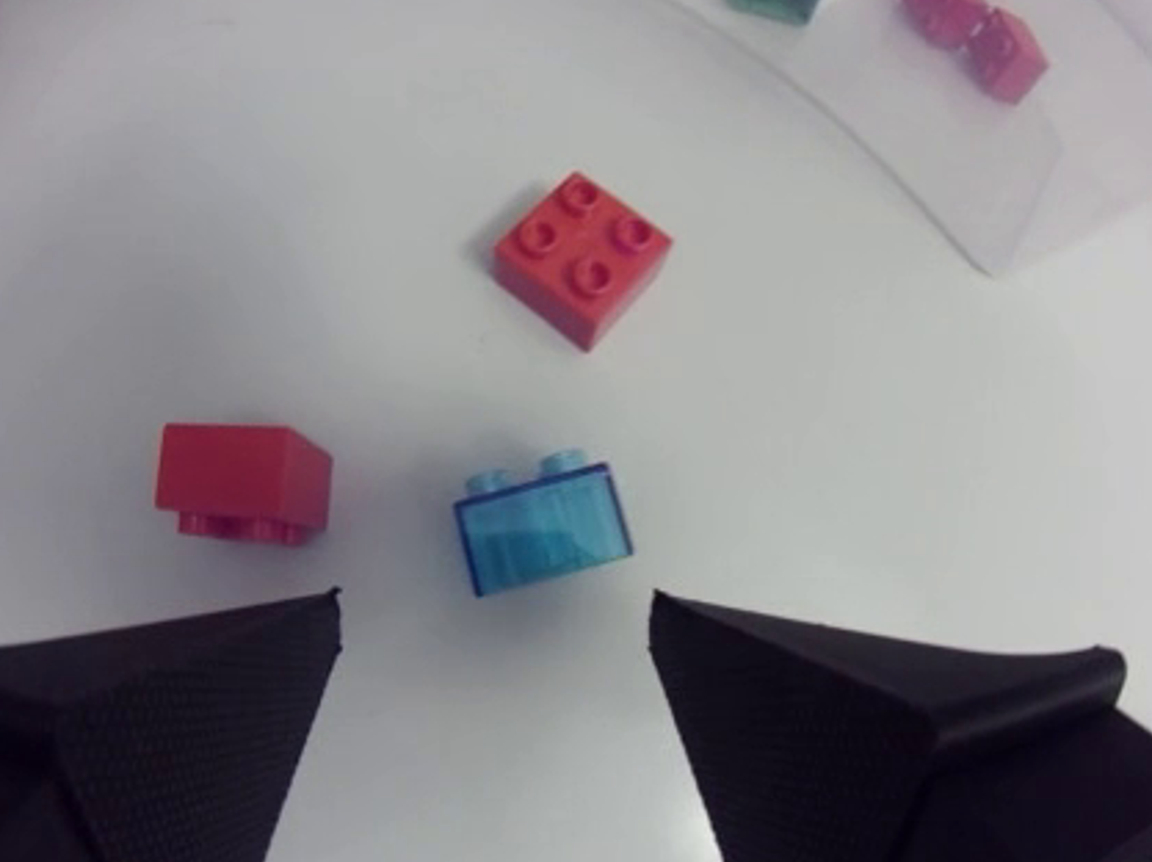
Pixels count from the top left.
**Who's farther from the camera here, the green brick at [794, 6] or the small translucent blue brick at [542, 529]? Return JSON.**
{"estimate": "green brick"}

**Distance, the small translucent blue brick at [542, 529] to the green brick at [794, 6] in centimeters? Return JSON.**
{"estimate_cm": 21.5}

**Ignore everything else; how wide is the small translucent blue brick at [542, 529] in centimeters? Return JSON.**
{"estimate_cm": 1.9}

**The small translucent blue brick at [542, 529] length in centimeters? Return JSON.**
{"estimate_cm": 3.1}

